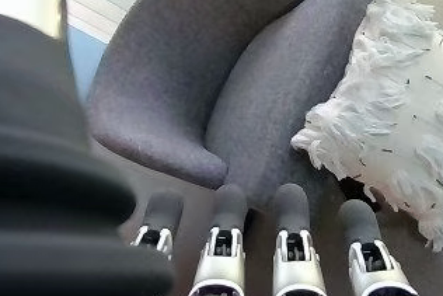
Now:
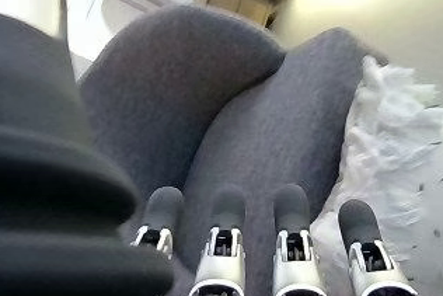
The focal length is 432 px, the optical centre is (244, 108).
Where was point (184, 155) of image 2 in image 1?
[218, 75]
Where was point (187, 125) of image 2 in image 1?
[223, 49]
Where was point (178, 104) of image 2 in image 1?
[217, 29]
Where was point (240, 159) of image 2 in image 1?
[266, 69]
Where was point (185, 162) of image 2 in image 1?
[219, 81]
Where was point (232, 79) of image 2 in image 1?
[265, 7]
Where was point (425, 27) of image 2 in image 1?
out of view
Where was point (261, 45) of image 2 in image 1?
out of view
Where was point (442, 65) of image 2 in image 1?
out of view
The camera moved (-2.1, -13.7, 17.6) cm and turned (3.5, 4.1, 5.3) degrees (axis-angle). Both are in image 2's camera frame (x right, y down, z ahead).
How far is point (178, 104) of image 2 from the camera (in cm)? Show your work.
Match in image 1: (217, 29)
Lens distortion: small
Corrected for the turn = (217, 29) rotated by (-3.5, -4.1, -5.3) degrees = (180, 60)
Parallax in y = 60 - 104 = -44 px
Pixels from centre = 60 - 108 = -48 px
Depth = (focal length × move down - pixels from centre × move ahead) / parallax = (432 × (-13.7) - (-48) × 17.6) / (-44) = (-5918.4 - (-844.8)) / (-44) = -5073.6 / (-44) = 115.3 cm
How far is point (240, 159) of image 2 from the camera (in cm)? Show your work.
Match in image 1: (266, 69)
Lens distortion: small
Corrected for the turn = (266, 69) rotated by (-3.5, -4.1, -5.3) degrees = (233, 95)
Parallax in y = 95 - 159 = -64 px
Pixels from centre = 95 - 108 = -13 px
Depth = (focal length × move down - pixels from centre × move ahead) / parallax = (432 × (-13.7) - (-13) × 17.6) / (-64) = (-5918.4 - (-228.8)) / (-64) = -5689.6 / (-64) = 88.9 cm
